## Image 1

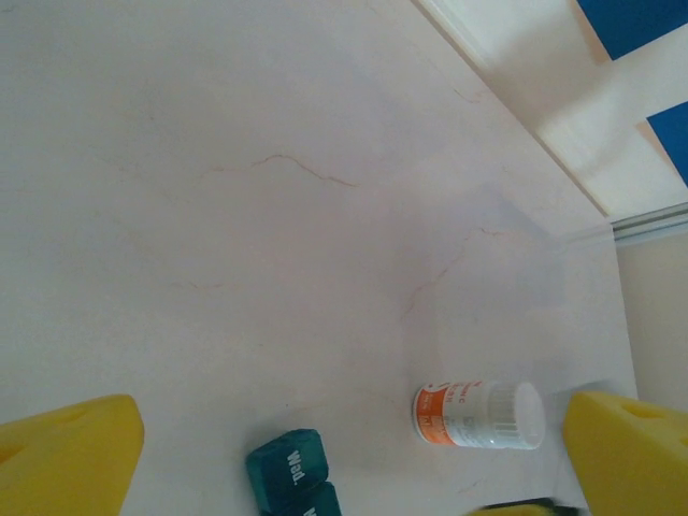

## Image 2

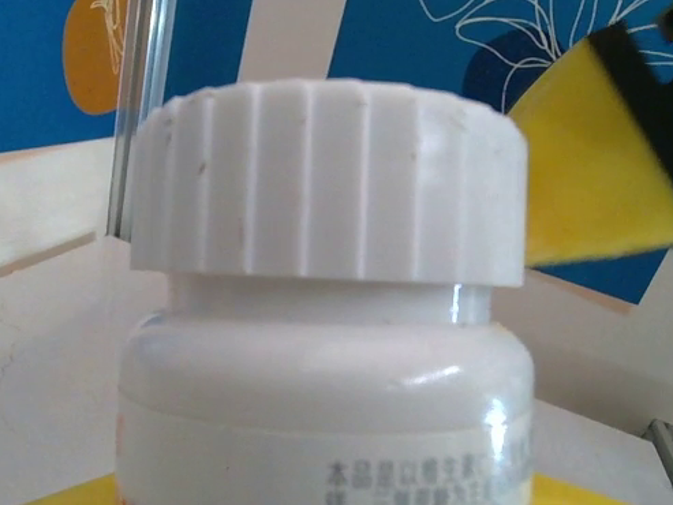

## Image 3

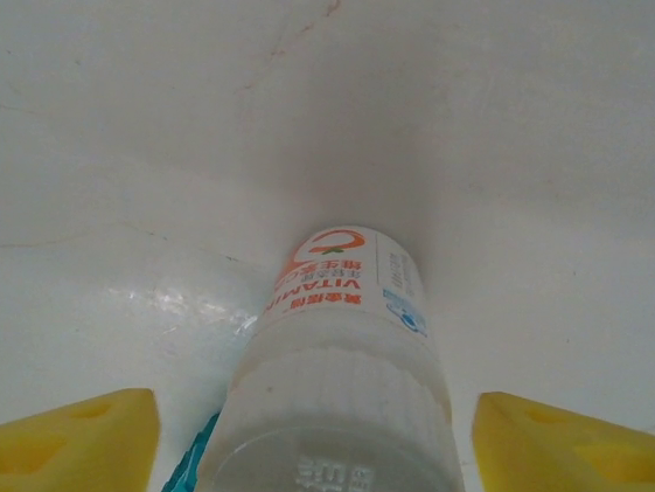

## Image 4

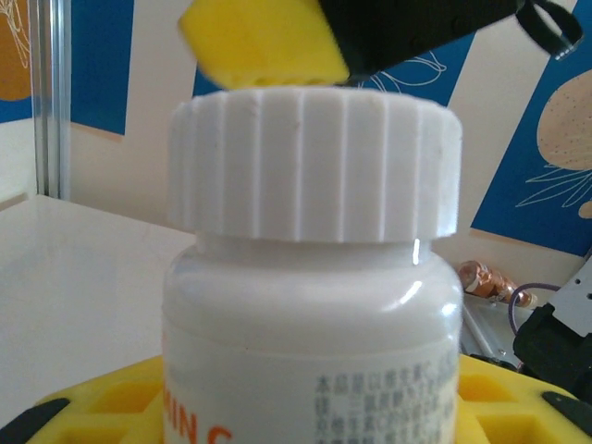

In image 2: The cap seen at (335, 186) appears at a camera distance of 4cm.
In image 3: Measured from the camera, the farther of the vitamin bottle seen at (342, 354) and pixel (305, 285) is pixel (305, 285).
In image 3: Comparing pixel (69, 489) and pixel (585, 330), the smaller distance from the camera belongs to pixel (69, 489).
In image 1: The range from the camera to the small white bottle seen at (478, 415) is 27cm.
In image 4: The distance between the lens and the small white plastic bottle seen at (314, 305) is 4cm.
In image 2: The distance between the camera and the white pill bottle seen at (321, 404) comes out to 4cm.
